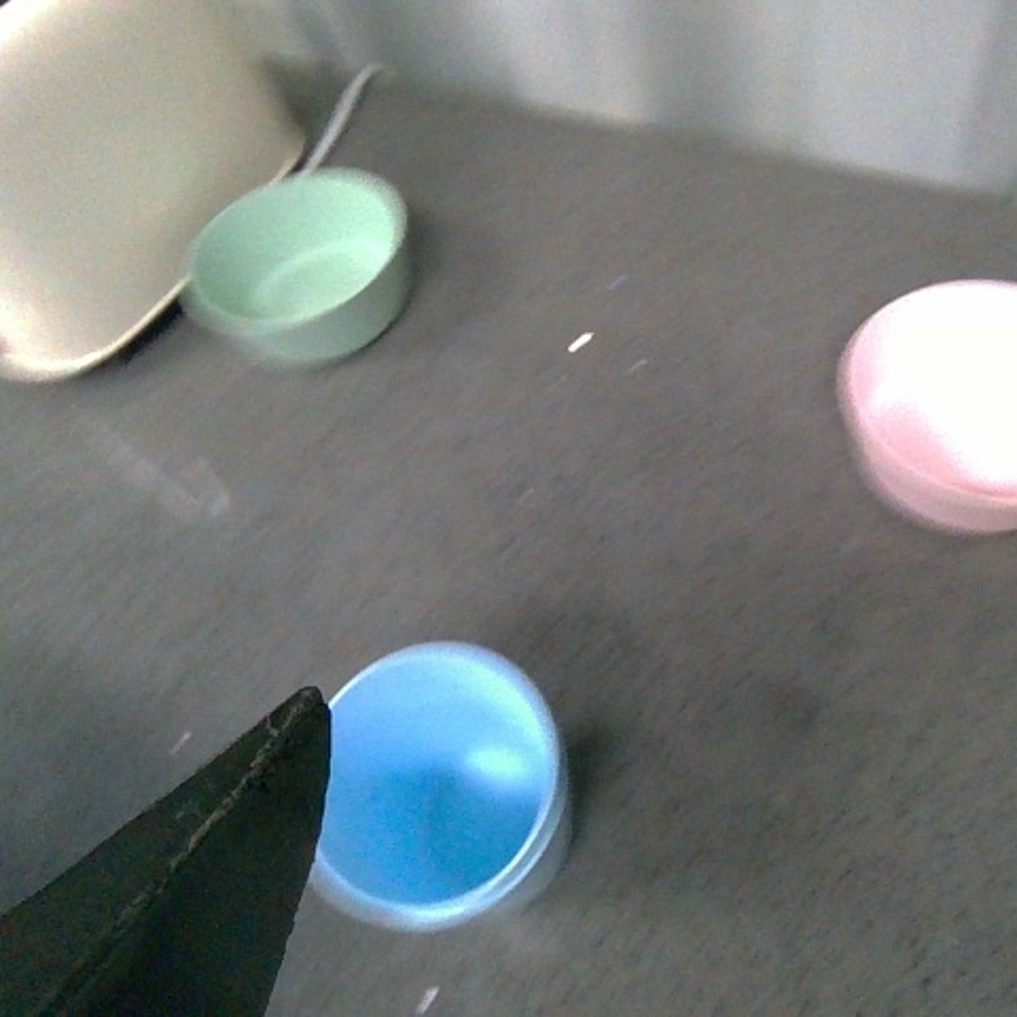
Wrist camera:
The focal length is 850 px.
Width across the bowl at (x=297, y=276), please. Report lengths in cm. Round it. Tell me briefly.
Approximately 12 centimeters.
